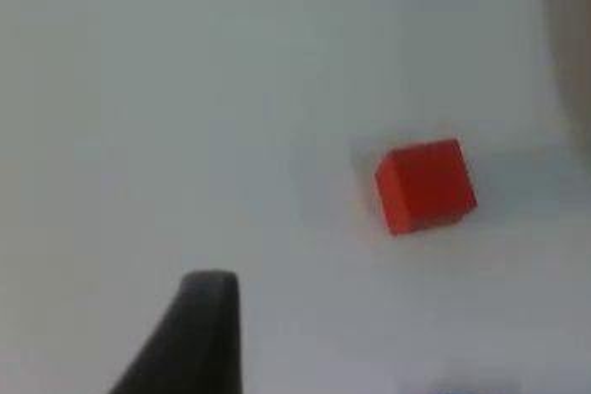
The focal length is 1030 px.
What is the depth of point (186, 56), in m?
0.444
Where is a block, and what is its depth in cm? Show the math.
Position in the image: (425, 189)
Edge pixels: (381, 195), (466, 176)
Span in the image = √((466 - 381)² + (195 - 176)²) = 87 px
Physical span ≈ 3.5 cm
Depth = focal length · physical span / span in the image = 1030 · 3.5 / 87 = 41.4 cm
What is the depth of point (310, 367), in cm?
40.1
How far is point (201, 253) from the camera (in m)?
0.412
